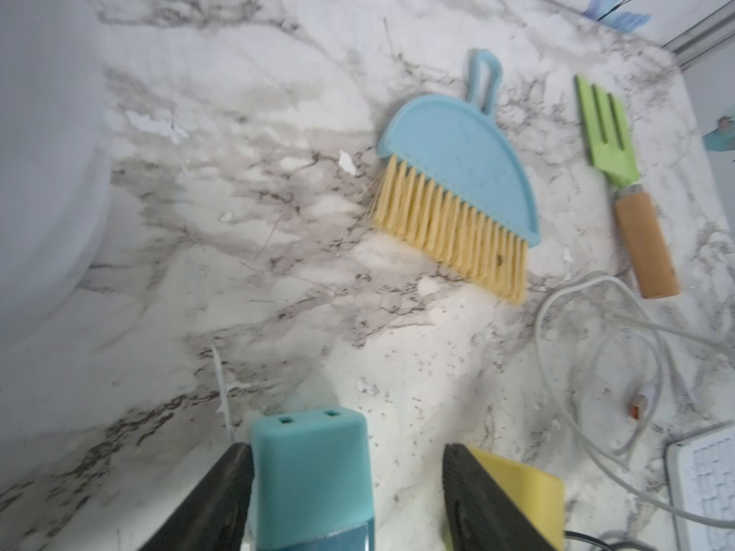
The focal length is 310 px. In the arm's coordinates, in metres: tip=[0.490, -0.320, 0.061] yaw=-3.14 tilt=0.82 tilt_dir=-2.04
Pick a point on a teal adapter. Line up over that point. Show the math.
Teal adapter: pixel (310, 473)
Spot straight below the gripper: (336, 449)
Gap right in the picture: about -0.009 m
Gap up in the picture: about -0.005 m
Picture right, in the arm's axes = (cos(yaw), sin(yaw)) = (cos(-3.14), sin(-3.14)) = (-1.000, -0.002)
Picture up, in the arm's axes = (-sin(yaw), cos(yaw)) = (0.002, -1.000)
Move = gap right * picture right + gap up * picture up = -0.009 * (-1.000, -0.002) + (-0.005) * (0.002, -1.000) = (0.009, 0.005) m
Goal = tip + move = (0.490, -0.320) + (0.009, 0.005) = (0.499, -0.315) m
Length of the move = sqrt(0.009^2 + 0.005^2) = 0.010 m
Lined up before the move (within 0.02 m)? 0.010 < 0.02, so yes
